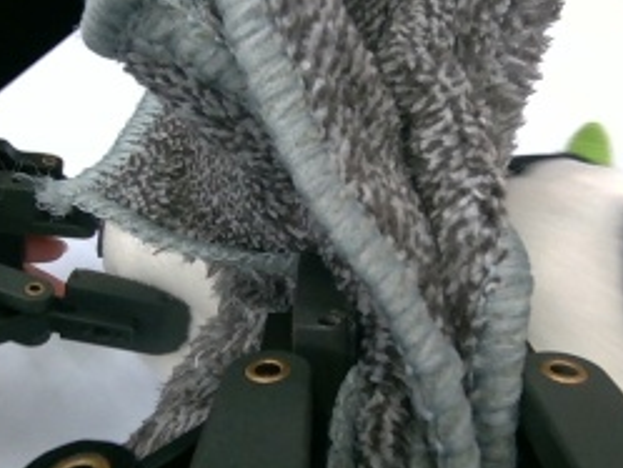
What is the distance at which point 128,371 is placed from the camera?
275 millimetres

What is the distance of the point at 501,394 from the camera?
7.0 cm

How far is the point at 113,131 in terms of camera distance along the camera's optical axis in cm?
38.6

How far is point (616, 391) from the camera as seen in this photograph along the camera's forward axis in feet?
0.224

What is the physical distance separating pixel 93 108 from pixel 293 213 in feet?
1.170

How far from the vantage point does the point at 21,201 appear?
200 millimetres

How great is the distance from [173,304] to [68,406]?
14.4 centimetres

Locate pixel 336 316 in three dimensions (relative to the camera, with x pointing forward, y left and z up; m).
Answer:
(0.081, -0.004, -0.012)

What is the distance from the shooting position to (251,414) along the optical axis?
0.065 meters

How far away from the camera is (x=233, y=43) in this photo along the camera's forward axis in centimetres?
7.6

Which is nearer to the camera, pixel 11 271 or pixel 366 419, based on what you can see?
pixel 366 419

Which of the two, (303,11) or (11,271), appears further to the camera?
(11,271)

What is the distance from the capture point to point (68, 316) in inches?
6.51

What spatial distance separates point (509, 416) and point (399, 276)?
23 millimetres

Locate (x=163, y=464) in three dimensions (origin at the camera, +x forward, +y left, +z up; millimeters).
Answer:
(67, 18, -28)

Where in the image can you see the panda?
(584, 264)

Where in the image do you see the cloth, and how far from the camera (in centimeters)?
(399, 203), 7.7 centimeters

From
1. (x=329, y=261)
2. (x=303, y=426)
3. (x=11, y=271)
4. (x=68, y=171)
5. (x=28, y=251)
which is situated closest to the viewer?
(x=303, y=426)

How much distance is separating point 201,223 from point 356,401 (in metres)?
0.063
